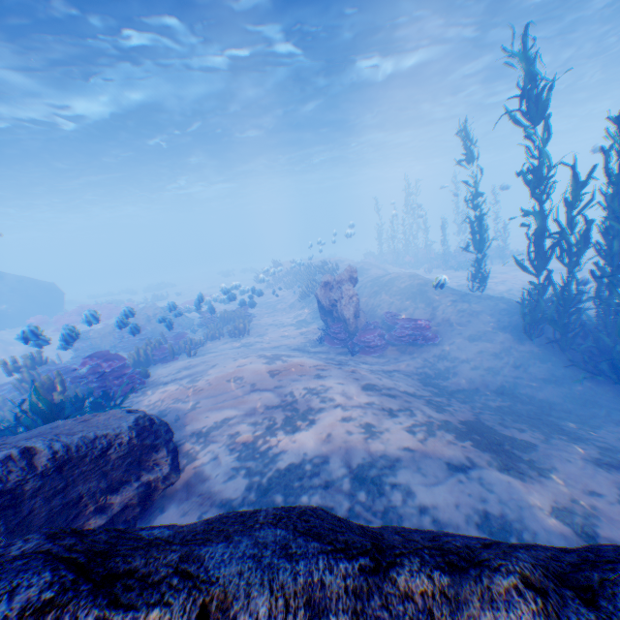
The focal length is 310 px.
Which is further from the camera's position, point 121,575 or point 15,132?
point 15,132

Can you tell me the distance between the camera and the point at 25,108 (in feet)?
51.5

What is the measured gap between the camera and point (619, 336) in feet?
22.1

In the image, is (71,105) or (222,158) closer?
(71,105)

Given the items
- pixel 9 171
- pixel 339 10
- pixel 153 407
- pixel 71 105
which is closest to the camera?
pixel 153 407

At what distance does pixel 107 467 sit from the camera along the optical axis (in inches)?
143

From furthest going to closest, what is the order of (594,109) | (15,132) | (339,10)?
(594,109) → (15,132) → (339,10)

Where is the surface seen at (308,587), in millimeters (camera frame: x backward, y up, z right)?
(-1104, -989, -5)

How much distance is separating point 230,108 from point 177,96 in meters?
3.46

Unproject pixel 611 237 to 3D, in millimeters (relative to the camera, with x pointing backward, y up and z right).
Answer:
(-7195, 1675, 7004)

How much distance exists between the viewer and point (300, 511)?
191cm

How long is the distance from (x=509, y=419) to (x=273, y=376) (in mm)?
4745

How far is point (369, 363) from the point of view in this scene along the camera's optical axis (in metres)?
9.87

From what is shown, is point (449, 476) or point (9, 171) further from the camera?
point (9, 171)

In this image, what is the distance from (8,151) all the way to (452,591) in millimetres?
30859

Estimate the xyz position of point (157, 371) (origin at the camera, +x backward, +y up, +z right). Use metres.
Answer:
(-10.33, -2.05, -5.08)

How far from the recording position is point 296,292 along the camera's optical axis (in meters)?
22.0

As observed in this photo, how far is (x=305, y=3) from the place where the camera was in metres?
11.5

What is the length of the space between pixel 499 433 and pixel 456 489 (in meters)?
1.94

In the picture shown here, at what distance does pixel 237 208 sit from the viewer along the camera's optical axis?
258ft

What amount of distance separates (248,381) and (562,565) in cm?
602

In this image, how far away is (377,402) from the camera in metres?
5.56

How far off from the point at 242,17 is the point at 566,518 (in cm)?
1662
